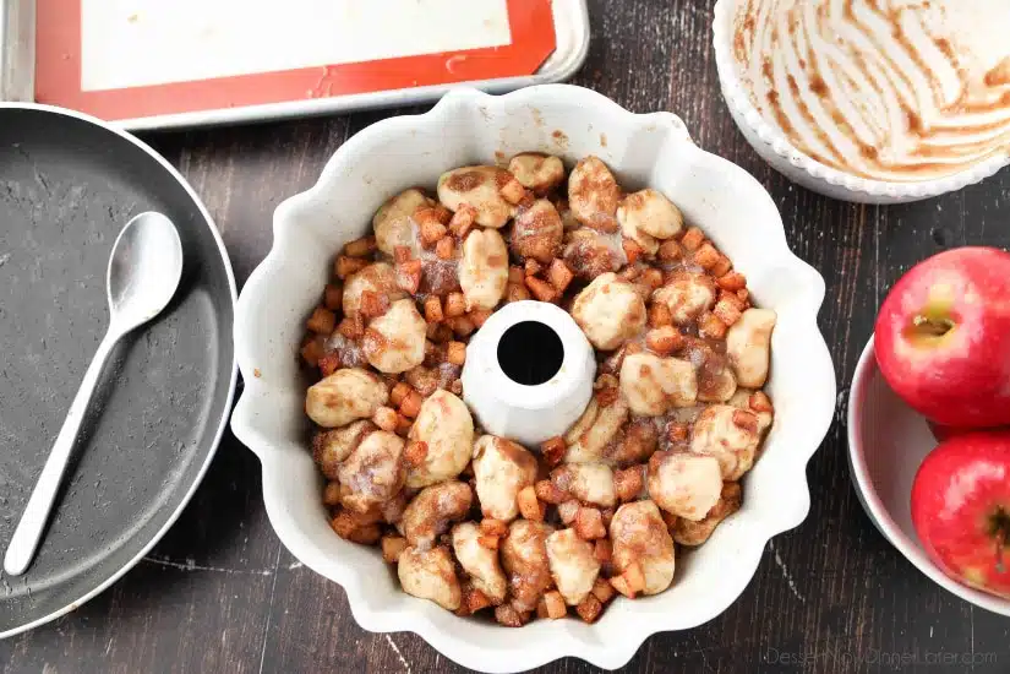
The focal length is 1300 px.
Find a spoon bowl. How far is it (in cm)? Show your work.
Pixel: (143, 270)
Edges: (126, 330), (159, 213)
Size in pixels = sqrt((159 - 126)**2 + (330 - 213)**2) = 122 px
Actual size ~ 5.8 cm
Depth = focal length * actual size / size in pixels = 1300 * 5.8 / 122 = 61.8 cm
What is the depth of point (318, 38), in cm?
67.2
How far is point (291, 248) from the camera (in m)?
0.56
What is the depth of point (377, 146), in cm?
56.2
